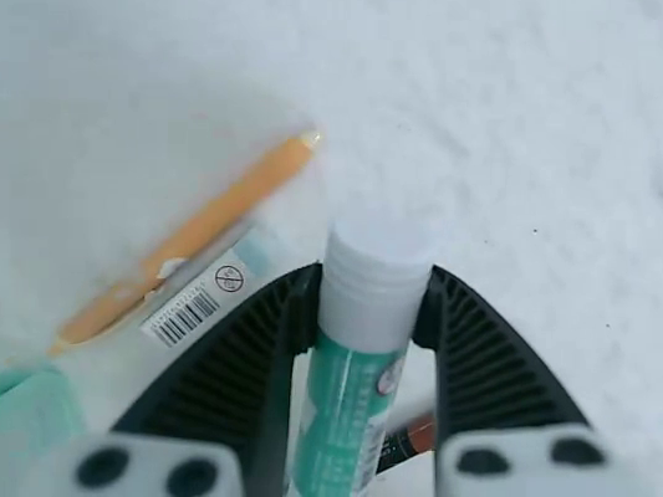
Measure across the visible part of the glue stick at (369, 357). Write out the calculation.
Physical size: about 2.0 cm
Endpoints: (313, 349), (402, 363)
Size in the image = sqrt((402 - 313)^2 + (363 - 349)^2) = 90 px
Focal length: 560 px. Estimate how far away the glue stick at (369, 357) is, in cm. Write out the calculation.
Depth = focal length * physical size / size in the image = 560 * 2.0 / 90 = 12.4 cm
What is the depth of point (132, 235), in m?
0.220
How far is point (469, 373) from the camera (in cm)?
9.7
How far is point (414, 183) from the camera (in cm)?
19.8
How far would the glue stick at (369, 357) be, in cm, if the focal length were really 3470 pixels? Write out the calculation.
Depth = focal length * physical size / size in the image = 3470 * 2.0 / 90 = 77.1 cm
